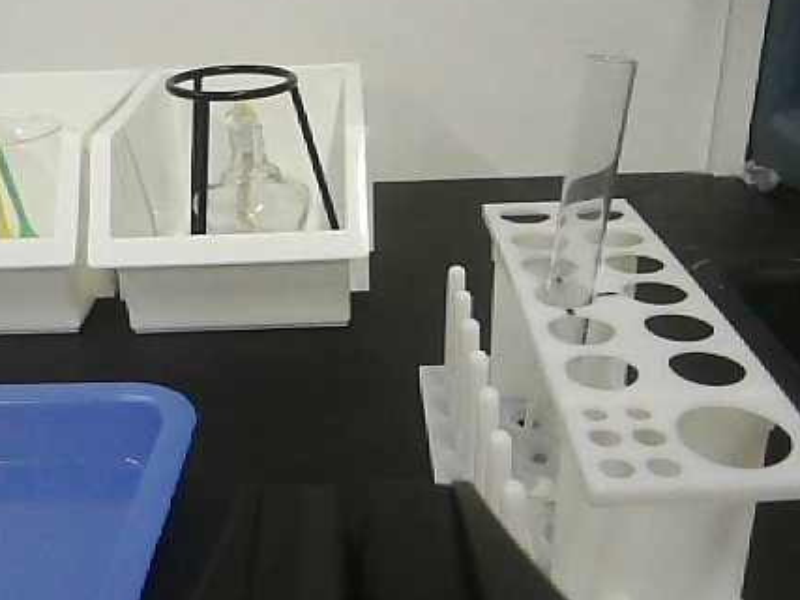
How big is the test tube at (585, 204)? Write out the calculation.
True span ≈ 9.2 cm
Endpoints: (567, 307), (612, 56)
Span in pixels = √((612 - 567)² + (307 - 56)²) = 255 px
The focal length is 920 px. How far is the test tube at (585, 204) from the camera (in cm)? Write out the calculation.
Distance from the camera = focal length × true span / span in pixels = 920 × 9.2 / 255 = 33.2 cm
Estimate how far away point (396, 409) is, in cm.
46.5
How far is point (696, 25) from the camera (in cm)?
73.6
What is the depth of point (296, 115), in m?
0.654
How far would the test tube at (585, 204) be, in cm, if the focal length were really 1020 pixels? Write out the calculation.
Distance from the camera = focal length × true span / span in pixels = 1020 × 9.2 / 255 = 36.8 cm
